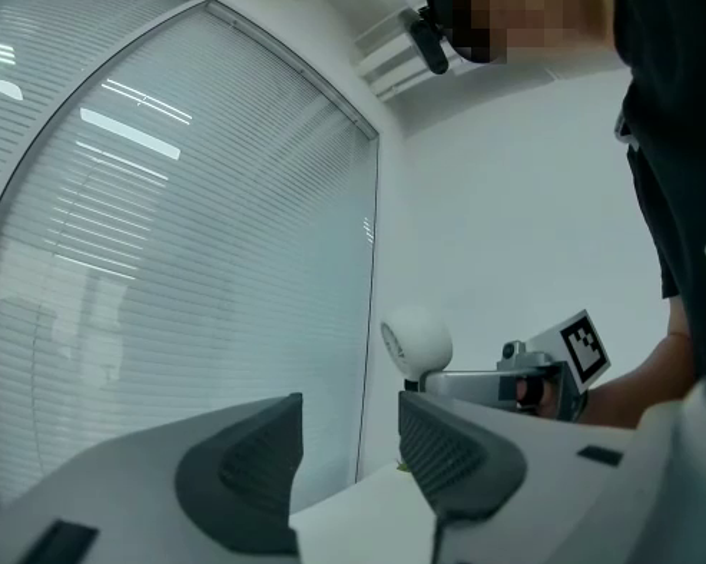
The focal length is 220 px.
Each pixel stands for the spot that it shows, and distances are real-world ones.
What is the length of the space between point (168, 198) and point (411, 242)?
103.4 cm

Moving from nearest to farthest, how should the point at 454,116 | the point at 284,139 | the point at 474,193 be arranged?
the point at 284,139 → the point at 474,193 → the point at 454,116

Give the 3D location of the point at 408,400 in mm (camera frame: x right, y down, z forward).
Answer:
(26, 54, 90)

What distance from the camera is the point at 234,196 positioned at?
1.697 feet

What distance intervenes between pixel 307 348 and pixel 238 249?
0.348 meters

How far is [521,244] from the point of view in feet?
2.500

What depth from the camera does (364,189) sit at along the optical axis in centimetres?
95.2

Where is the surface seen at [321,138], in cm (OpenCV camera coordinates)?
(-12.8, -59.3, 79.0)

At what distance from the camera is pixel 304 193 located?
2.288 feet

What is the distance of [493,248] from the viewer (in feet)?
2.748

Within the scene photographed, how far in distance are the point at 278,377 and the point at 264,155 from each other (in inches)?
26.39

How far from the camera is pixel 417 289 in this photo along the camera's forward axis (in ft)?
3.331

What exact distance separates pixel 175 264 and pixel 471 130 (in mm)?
1555

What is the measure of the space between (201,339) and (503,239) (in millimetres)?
1115

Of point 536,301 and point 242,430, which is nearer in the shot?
point 242,430

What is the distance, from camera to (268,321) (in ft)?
1.824

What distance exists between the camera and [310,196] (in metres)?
0.715

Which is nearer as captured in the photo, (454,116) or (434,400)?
(434,400)

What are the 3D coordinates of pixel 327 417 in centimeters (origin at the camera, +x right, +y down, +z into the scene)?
(-8.5, 45.3, 64.6)

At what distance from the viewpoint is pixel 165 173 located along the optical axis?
0.383 meters

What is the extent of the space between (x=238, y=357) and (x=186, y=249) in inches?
11.28

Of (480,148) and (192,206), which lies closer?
(192,206)

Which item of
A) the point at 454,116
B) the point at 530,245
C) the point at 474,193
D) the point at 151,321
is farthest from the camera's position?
the point at 454,116
